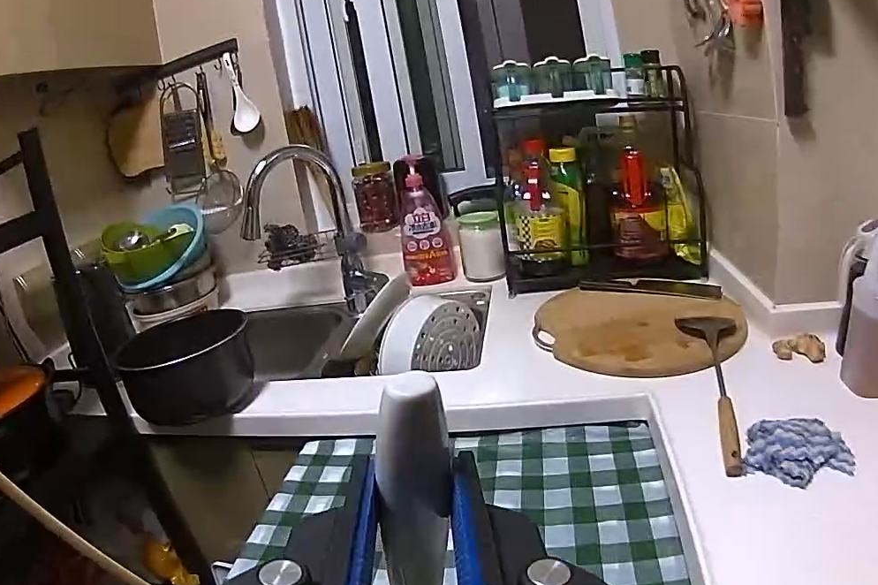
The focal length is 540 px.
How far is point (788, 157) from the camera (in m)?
0.582
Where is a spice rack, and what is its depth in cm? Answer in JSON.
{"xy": [508, 122], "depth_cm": 99.9}
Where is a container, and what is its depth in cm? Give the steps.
Position in the image: (375, 193)
Opposite edges: (369, 163), (383, 231)
Size in pixels = √((383 - 369)² + (231 - 163)²) = 69 px
Real size ≈ 16.4 cm
Distance from the camera = focal length × real size / size in pixels = 540 × 16.4 / 69 = 128.3 cm
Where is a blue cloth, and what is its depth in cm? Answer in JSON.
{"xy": [788, 449], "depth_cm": 44.9}
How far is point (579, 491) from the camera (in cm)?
58.7
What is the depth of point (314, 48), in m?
1.212
